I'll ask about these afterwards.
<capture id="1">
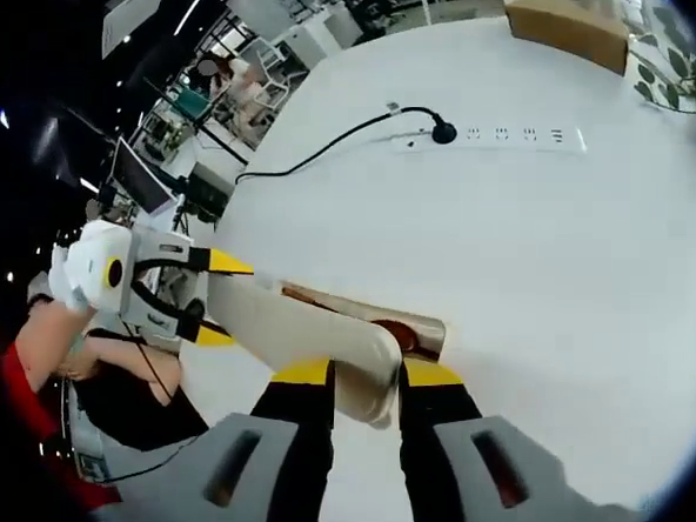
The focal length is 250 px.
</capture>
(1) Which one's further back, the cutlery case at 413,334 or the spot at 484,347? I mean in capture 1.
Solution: The cutlery case at 413,334.
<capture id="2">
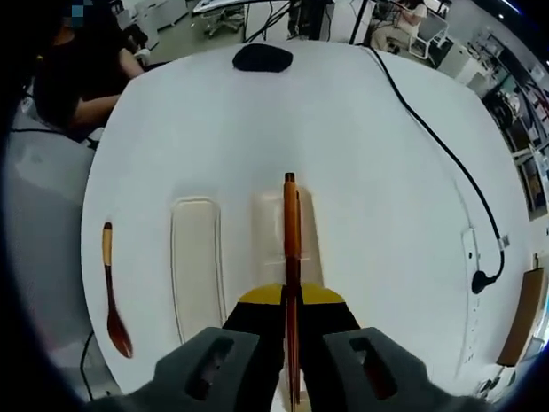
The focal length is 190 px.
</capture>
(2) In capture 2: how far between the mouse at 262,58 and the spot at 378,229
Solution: 0.301 metres.
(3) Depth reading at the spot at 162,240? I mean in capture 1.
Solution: 0.191 metres.
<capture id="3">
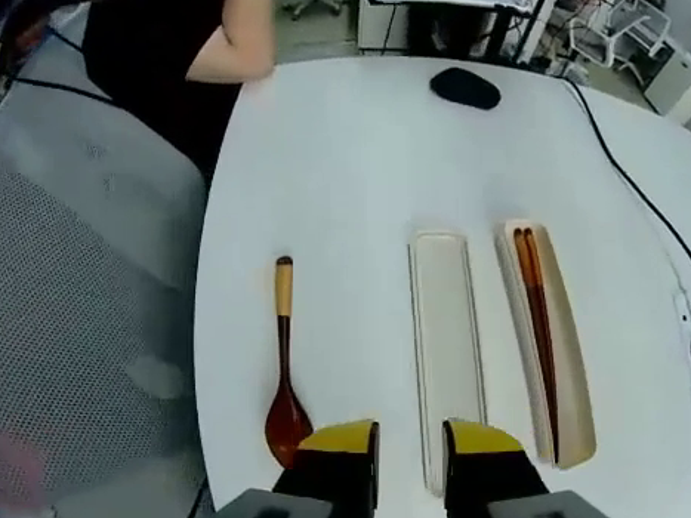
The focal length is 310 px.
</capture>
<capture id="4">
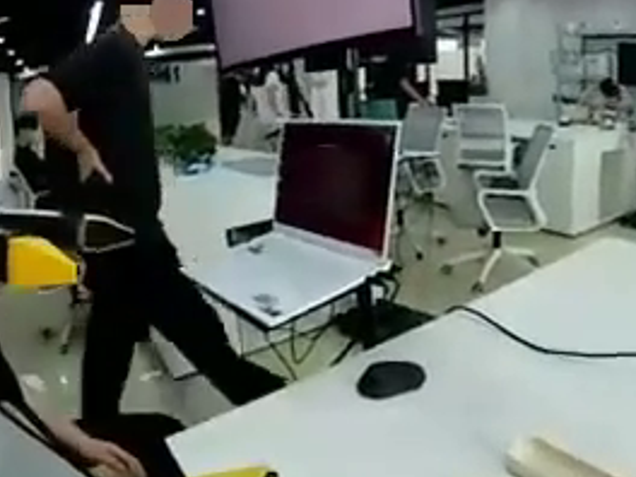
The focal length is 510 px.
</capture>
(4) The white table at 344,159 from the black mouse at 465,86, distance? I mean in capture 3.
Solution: 0.211 metres.
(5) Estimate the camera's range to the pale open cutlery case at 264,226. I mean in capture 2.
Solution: 0.172 metres.
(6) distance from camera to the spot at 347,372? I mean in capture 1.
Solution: 0.119 metres.
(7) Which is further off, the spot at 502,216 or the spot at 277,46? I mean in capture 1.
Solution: The spot at 277,46.
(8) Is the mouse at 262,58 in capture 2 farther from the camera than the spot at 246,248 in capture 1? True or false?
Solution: False.
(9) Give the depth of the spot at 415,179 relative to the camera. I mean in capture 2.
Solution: 0.188 metres.
